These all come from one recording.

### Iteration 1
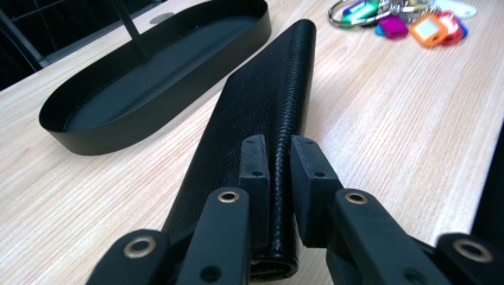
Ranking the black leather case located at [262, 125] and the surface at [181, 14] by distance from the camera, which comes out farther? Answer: the surface at [181, 14]
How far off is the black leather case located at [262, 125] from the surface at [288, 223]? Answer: approx. 3.2 in

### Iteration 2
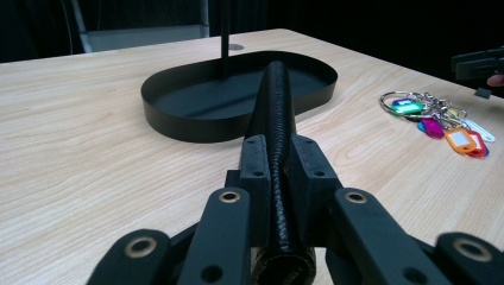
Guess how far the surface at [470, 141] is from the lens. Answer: approx. 11.9 in

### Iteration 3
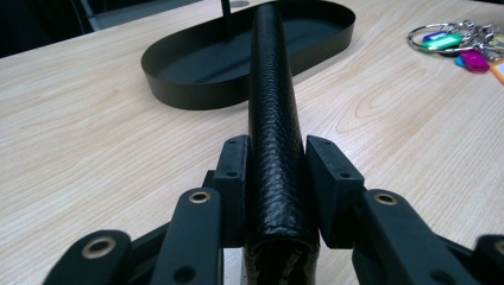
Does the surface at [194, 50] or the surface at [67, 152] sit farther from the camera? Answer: the surface at [194, 50]
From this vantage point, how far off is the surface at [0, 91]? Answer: approx. 12.4 in
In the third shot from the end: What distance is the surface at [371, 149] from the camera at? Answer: approx. 6.9 in
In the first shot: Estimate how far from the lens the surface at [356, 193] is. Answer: approx. 2.9 in
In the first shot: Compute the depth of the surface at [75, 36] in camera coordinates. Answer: approx. 61.0 in
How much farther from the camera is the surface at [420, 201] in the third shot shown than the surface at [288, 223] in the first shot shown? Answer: 3.2 in
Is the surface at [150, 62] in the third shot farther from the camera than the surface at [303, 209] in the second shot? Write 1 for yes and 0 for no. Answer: 1
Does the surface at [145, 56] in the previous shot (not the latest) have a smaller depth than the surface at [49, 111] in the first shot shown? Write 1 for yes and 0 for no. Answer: 0
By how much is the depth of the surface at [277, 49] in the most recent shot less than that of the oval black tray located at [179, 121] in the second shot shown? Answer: 3.2 in
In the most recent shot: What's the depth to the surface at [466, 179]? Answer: approx. 7.1 in
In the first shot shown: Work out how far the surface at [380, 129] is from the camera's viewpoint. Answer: approx. 7.3 in
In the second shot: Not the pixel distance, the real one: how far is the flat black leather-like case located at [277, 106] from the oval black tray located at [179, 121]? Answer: approx. 5.0 in
